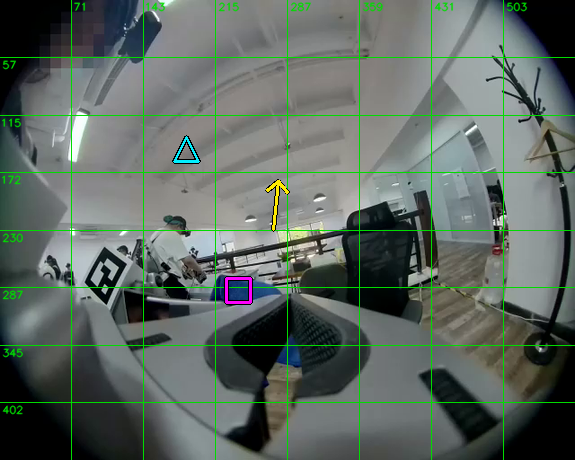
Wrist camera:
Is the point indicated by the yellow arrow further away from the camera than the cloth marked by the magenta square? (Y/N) Y
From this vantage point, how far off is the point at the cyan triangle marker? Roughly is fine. About 254 centimetres.
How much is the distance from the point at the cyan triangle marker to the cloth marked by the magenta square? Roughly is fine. I get 399 centimetres.
